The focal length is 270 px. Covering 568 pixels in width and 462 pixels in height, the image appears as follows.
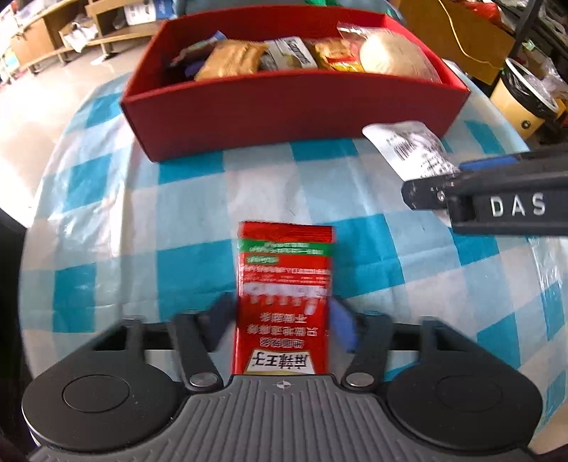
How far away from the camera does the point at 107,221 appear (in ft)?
0.592

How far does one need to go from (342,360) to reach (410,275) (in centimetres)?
7.8

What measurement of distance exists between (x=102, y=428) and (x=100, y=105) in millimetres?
339

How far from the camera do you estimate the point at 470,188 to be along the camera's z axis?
7.0 centimetres

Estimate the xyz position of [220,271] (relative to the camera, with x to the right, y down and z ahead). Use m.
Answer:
(-0.041, 0.020, 0.169)

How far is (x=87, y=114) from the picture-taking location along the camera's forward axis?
22.8 centimetres

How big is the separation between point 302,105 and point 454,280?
6.85 inches

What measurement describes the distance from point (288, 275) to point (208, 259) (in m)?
0.057

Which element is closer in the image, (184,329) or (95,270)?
(184,329)

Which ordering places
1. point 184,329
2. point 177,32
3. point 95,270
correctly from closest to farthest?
1. point 184,329
2. point 95,270
3. point 177,32

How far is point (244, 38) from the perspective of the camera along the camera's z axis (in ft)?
0.828

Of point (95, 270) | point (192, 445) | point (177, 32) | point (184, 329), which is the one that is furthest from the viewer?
point (177, 32)

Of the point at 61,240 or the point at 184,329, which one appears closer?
the point at 184,329

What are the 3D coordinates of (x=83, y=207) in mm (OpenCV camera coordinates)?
(-177, -29, 185)

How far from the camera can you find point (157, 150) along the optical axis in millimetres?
188

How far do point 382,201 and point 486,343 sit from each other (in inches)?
5.72

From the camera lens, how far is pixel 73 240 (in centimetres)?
17.4

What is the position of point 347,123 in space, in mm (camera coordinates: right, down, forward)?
(52, -95, 198)

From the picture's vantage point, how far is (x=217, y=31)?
0.237 m

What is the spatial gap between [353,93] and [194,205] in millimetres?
143

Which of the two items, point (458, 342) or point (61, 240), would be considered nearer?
point (458, 342)

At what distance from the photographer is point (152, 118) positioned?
15.8 centimetres

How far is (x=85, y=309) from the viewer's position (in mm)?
155
